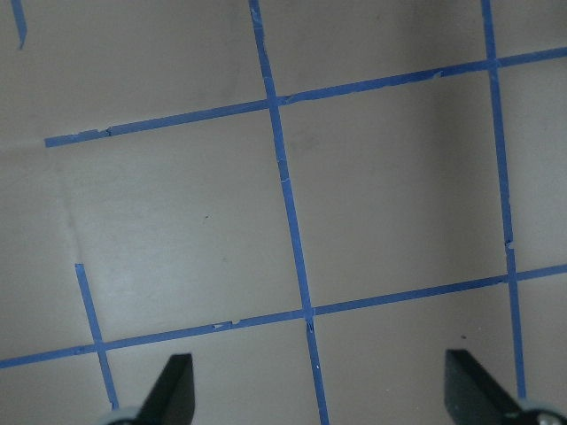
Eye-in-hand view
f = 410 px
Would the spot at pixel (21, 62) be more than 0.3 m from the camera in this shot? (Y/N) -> Y
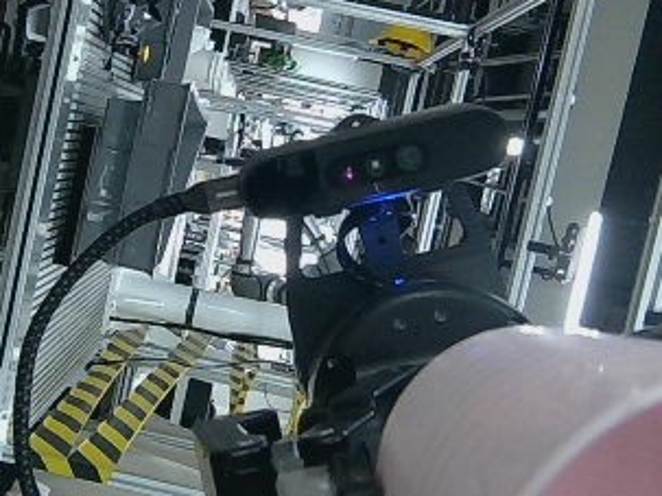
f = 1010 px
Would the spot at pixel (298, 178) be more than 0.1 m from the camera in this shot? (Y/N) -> Y
